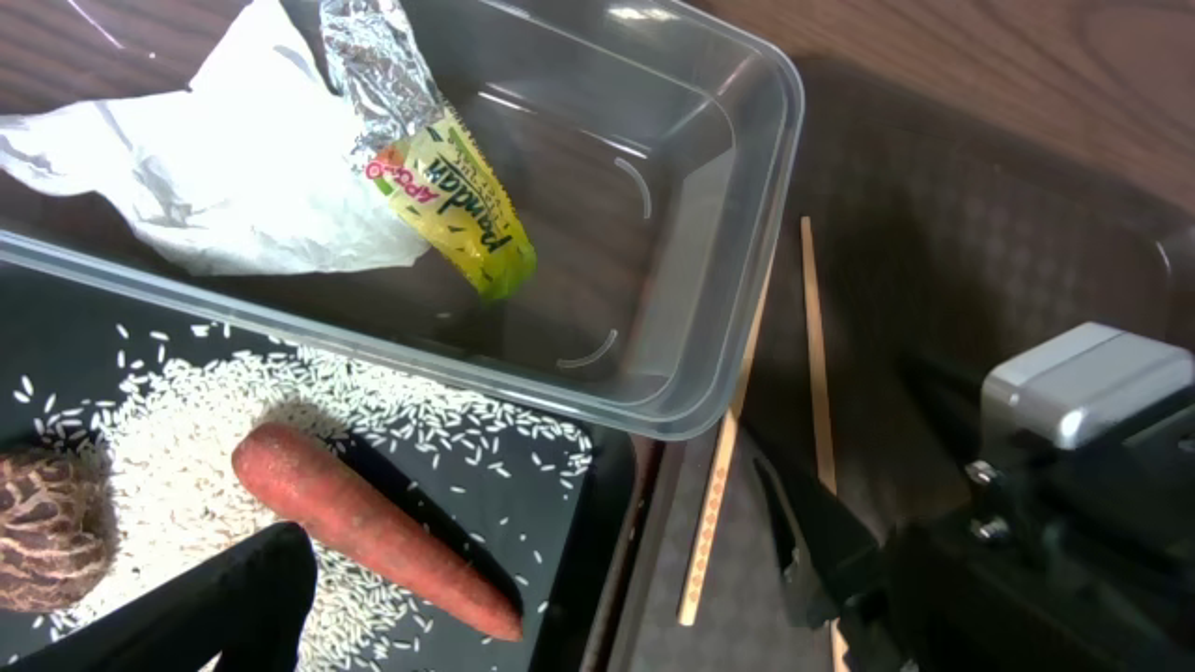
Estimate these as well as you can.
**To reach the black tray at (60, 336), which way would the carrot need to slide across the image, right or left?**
left

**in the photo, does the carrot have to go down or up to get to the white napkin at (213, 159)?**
up

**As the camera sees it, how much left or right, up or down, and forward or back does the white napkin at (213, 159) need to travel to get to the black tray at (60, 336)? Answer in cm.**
5.7 to the left, 6.8 down and 0.3 back

